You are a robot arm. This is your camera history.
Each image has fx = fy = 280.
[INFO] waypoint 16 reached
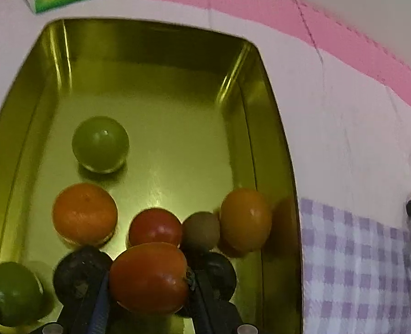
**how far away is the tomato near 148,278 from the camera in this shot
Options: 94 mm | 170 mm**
94 mm

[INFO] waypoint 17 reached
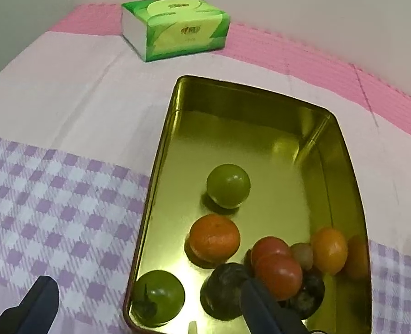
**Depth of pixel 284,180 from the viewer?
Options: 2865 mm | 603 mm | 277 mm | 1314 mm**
277 mm

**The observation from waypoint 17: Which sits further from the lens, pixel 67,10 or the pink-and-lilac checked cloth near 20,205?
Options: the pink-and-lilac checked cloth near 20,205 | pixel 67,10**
pixel 67,10

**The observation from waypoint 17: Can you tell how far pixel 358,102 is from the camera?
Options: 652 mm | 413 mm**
413 mm

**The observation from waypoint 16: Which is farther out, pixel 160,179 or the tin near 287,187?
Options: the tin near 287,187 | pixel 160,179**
pixel 160,179

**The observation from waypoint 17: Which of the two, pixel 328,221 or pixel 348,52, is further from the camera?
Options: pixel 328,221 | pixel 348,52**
pixel 348,52

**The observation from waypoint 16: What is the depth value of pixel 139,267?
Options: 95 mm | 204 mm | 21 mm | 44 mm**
95 mm

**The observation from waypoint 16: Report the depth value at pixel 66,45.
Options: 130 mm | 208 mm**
208 mm

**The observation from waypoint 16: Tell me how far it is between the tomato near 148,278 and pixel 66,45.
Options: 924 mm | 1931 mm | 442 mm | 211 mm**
211 mm

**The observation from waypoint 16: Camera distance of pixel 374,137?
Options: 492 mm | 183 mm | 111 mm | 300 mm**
300 mm

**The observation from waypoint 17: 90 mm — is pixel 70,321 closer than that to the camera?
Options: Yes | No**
No

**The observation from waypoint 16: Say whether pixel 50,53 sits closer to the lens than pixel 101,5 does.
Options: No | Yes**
Yes

